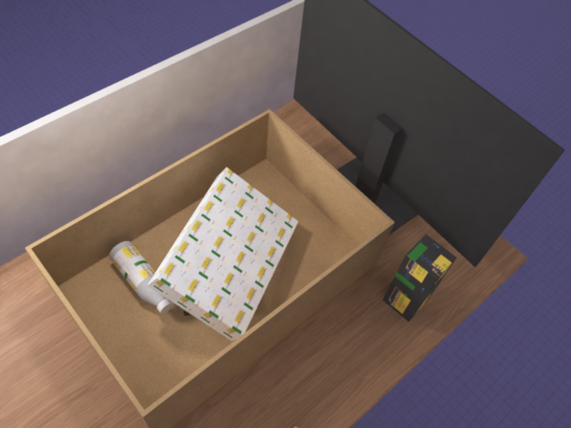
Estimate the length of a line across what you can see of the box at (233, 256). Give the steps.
Actual size ≈ 20.6 cm
Endpoints: (186, 226), (269, 280)
Size in the image = √((269 - 186)² + (280 - 226)²) = 99 px
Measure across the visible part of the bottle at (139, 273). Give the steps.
Actual size ≈ 18.1 cm
Endpoints: (117, 245), (168, 310)
Size in the image = √((168 - 117)² + (310 - 245)²) = 83 px
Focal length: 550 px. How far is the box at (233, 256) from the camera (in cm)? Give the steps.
Depth = focal length · actual size / size in the image = 550 · 20.6 / 99 = 114.4 cm
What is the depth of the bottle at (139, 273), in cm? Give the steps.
Depth = focal length · actual size / size in the image = 550 · 18.1 / 83 = 119.9 cm
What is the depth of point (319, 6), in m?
1.137
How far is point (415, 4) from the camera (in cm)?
321.1
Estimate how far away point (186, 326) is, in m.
1.139
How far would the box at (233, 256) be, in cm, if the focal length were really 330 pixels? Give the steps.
Depth = focal length · actual size / size in the image = 330 · 20.6 / 99 = 68.7 cm
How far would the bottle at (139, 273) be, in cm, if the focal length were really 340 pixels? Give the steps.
Depth = focal length · actual size / size in the image = 340 · 18.1 / 83 = 74.1 cm
